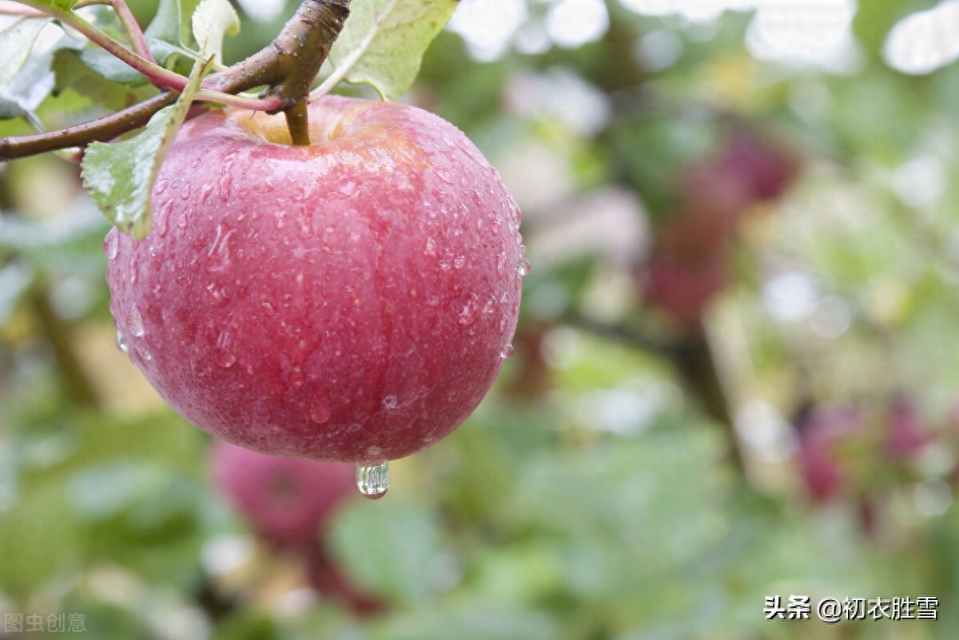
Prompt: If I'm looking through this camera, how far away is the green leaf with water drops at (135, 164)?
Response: 0.259m

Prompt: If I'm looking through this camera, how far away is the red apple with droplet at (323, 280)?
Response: 0.279m

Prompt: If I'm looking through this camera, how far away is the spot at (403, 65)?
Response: 0.314m

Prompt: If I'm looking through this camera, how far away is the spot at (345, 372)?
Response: 0.284m

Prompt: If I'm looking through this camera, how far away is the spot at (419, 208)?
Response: 0.285m

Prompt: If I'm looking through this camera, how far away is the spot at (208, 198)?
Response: 0.280m

